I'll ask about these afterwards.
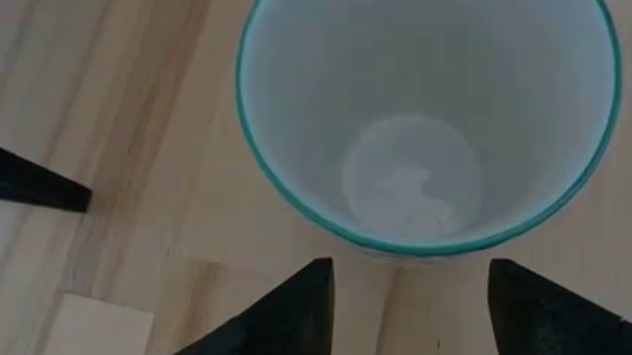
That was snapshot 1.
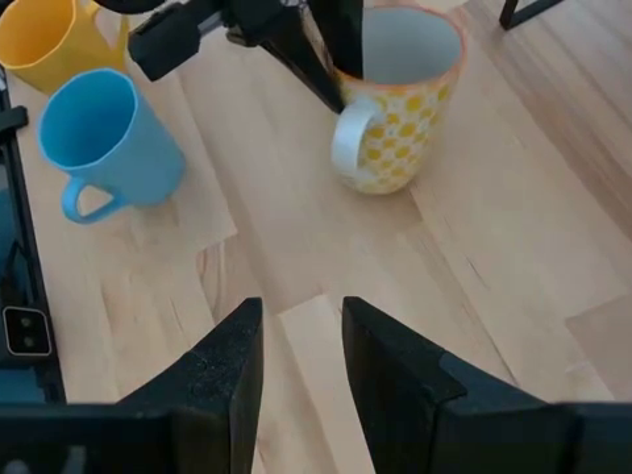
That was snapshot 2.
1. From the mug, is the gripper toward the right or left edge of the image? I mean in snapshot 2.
right
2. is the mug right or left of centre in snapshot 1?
right
